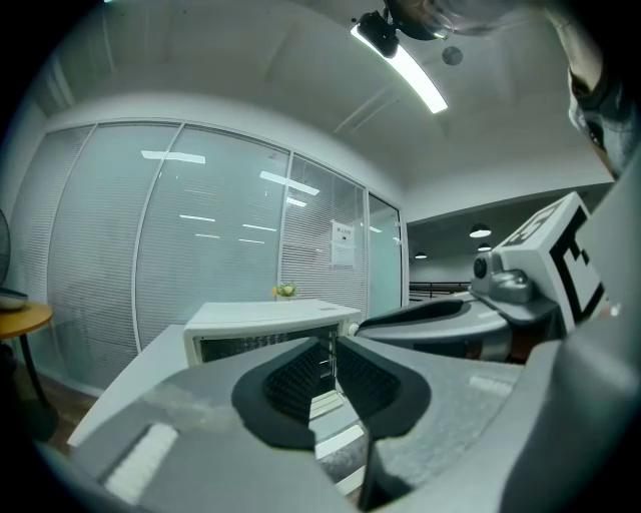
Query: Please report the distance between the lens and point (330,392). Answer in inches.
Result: About 13.8 inches
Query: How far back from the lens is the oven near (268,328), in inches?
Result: About 10.7 inches
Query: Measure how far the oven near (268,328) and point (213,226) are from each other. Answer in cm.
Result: About 104.1 centimetres
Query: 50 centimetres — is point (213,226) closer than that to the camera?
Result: No
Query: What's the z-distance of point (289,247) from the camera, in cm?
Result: About 126.4 centimetres
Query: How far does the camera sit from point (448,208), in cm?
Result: About 180.8 centimetres
